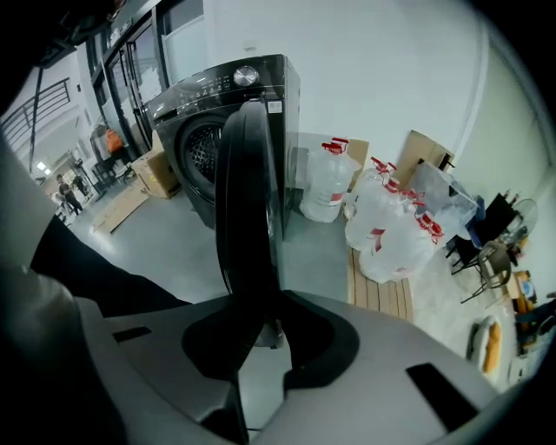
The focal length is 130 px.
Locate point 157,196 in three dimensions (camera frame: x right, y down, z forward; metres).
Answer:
(-1.347, -0.321, 1.175)

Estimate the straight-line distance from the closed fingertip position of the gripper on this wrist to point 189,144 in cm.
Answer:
62.3

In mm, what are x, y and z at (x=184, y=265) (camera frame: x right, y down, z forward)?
(-569, 252, 701)

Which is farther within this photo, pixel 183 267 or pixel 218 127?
pixel 183 267

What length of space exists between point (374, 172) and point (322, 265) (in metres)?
0.701

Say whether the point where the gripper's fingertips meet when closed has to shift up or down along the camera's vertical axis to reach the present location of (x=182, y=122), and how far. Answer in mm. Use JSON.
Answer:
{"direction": "up", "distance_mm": 423}

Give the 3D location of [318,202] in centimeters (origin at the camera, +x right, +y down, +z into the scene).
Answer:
(27.0, -14.0, 80.5)

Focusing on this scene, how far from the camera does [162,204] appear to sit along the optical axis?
1.099 m

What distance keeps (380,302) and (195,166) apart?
1274 millimetres

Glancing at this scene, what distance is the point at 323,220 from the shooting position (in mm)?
878

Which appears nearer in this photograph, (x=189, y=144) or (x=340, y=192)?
(x=189, y=144)

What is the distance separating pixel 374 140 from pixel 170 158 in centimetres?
140.0

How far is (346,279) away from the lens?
648 millimetres

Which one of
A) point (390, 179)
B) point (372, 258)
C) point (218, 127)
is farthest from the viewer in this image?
point (372, 258)

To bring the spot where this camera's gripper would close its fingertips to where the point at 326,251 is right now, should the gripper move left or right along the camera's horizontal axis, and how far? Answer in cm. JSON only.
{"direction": "right", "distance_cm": 31.1}

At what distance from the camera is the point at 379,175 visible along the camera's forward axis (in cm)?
69.4

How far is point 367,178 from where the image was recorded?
723 millimetres

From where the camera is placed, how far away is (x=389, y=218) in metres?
0.566

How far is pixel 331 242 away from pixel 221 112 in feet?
2.763

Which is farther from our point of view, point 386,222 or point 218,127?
point 386,222

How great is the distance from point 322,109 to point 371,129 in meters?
0.416

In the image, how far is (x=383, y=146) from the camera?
0.816 metres

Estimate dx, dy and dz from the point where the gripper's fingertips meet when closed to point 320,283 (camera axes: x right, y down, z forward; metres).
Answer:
(0.241, 0.259, 0.535)

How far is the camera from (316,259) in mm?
729

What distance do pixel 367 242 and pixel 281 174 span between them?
0.688m

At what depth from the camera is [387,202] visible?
21.82 inches

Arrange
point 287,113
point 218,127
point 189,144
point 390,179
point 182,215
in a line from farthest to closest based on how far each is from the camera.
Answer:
point 182,215, point 390,179, point 189,144, point 218,127, point 287,113
